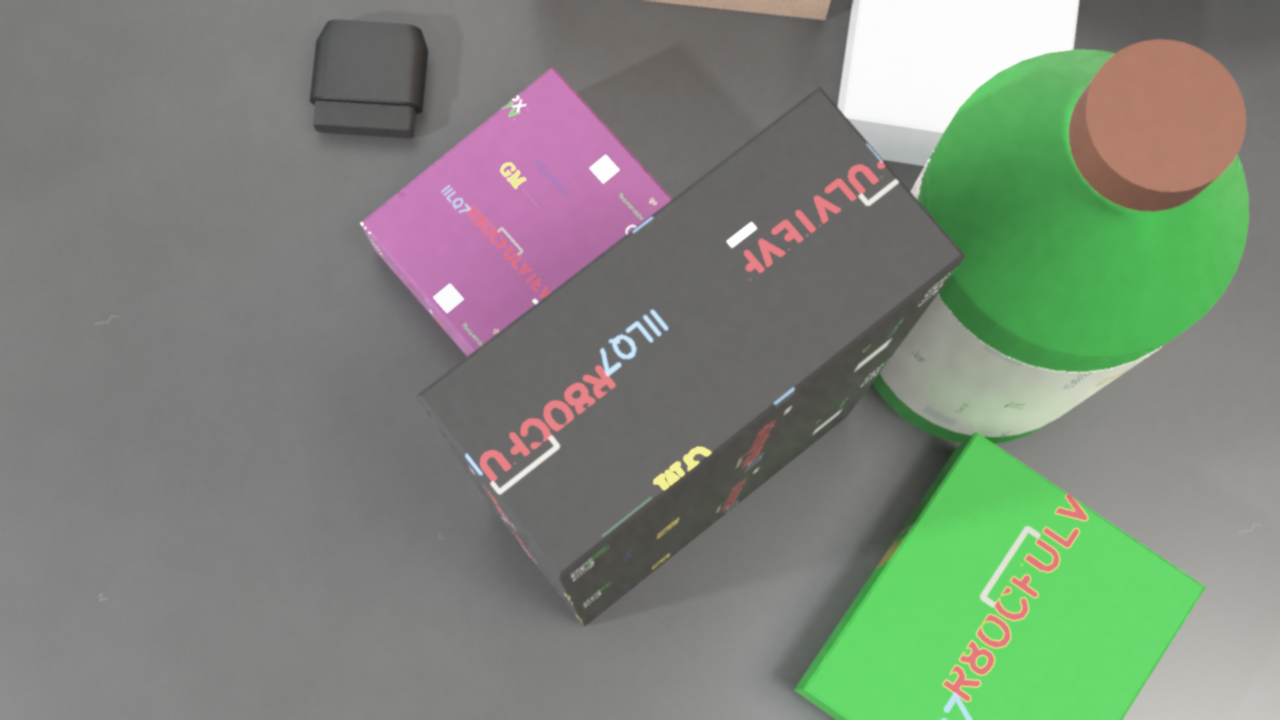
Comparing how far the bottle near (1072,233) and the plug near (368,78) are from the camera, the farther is the plug.
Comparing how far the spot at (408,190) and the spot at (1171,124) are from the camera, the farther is the spot at (408,190).
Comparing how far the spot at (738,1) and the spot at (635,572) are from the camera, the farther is the spot at (738,1).
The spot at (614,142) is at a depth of 48 cm.
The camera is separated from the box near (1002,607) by 46 cm.
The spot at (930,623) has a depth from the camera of 45 cm.
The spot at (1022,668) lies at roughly 45 cm from the camera.
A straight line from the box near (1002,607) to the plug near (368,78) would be 23 cm long.
